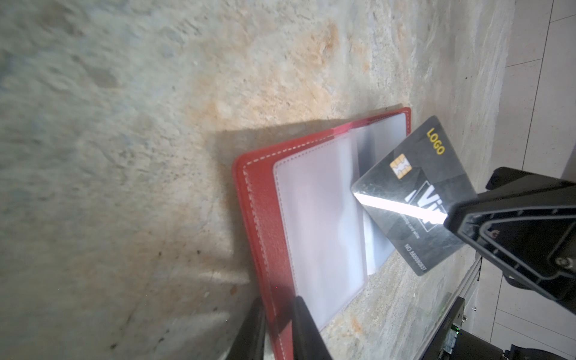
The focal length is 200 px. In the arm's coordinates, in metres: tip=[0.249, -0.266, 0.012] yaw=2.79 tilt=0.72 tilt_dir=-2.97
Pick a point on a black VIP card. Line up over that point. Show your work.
Black VIP card: pixel (409, 190)
Where the gripper would land: (276, 306)
Gap right in the image ~ 0.085 m
Gap up in the image ~ 0.047 m
Image right, in the arm's axes = (cos(yaw), sin(yaw)) = (cos(2.79), sin(2.79)) = (-0.939, 0.344)
Image up, in the arm's axes = (-sin(yaw), cos(yaw)) = (-0.344, -0.939)
Move = gap right * image right + gap up * image up = 0.085 * (-0.939, 0.344) + 0.047 * (-0.344, -0.939) = (-0.096, -0.015) m
Target = tip + move = (0.249, -0.266) + (-0.096, -0.015) = (0.153, -0.281) m
Length of the move = sqrt((-0.096)**2 + (-0.015)**2) = 0.097 m
Lined up before moving (within 0.02 m)? 0.097 >= 0.02, so no
